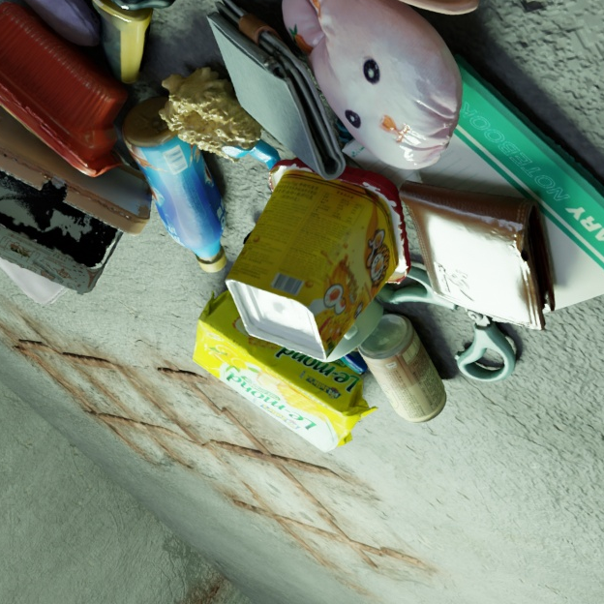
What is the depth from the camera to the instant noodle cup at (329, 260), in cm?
68.8
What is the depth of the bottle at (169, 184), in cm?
87.6
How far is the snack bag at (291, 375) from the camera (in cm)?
109.2
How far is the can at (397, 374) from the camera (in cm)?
89.7
